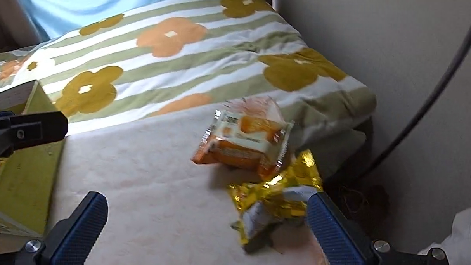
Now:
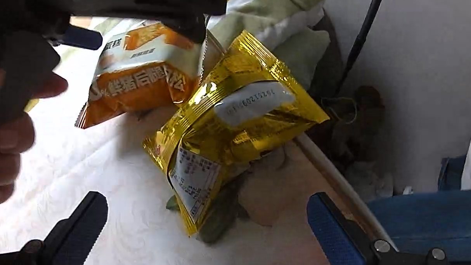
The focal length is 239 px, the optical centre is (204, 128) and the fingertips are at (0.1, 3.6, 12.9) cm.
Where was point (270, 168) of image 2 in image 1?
[292, 225]
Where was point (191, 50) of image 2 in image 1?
[276, 146]
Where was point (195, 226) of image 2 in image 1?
[247, 240]
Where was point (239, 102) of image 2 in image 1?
[294, 192]
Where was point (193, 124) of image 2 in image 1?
[269, 193]
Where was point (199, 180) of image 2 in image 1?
[260, 218]
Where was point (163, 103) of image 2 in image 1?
[249, 169]
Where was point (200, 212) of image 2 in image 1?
[253, 234]
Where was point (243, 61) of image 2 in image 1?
[302, 171]
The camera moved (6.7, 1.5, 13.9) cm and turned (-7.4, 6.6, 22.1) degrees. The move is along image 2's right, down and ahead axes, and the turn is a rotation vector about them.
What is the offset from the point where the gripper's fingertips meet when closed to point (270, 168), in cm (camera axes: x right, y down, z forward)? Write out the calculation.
Same point in image 1: (292, 225)
Lens distortion: too large to triangulate
Depth by eye ≈ 16.5 cm
Right of the camera ≈ 4.7 cm
Down from the camera ≈ 2.9 cm
Offset = (right, down, depth) − fingertips = (4.7, 2.9, 16.5) − (0.1, 3.6, 12.9) = (4.6, -0.7, 3.6) cm
If I closed now, would that point be between the fingertips? no
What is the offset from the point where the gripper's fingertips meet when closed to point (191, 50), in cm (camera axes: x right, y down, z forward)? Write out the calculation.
Same point in image 1: (276, 146)
Lens distortion: too large to triangulate
Depth by eye ≈ 17.6 cm
Right of the camera ≈ -1.1 cm
Down from the camera ≈ -6.0 cm
Offset = (right, down, depth) − fingertips = (-1.1, -6.0, 17.6) − (0.1, 3.6, 12.9) = (-1.2, -9.6, 4.7) cm
If I closed now, would that point be between the fingertips? no
